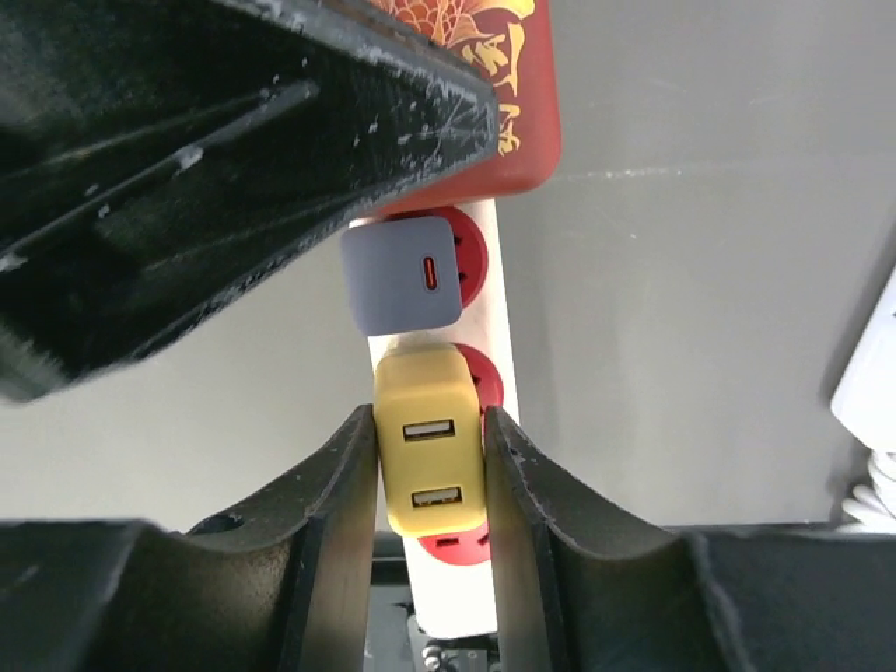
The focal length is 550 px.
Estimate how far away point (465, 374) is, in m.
0.134
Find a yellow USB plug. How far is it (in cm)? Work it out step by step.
Position in the image: (424, 391)
Endpoints: (418, 351), (443, 533)
Span in pixels = √((443 − 418)² + (533 − 351)²) = 184 px
Physical span ≈ 4.6 cm
Depth = focal length × physical span ÷ span in pixels = 550 × 4.6 ÷ 184 = 13.8 cm
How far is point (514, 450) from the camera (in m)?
0.108
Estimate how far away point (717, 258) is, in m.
0.219
